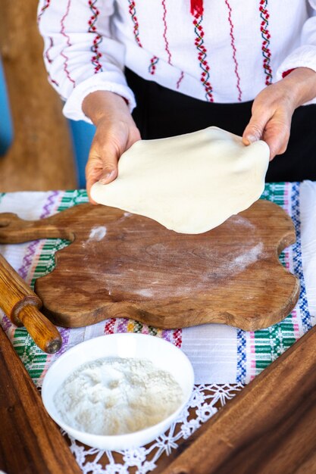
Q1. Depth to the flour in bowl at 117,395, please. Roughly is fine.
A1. 105cm.

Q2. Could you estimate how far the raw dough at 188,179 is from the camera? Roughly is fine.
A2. 122cm.

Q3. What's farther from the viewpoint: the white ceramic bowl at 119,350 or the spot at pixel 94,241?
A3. The spot at pixel 94,241.

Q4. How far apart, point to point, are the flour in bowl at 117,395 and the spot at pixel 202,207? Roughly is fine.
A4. 29cm.

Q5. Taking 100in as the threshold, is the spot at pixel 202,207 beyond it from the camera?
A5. No.

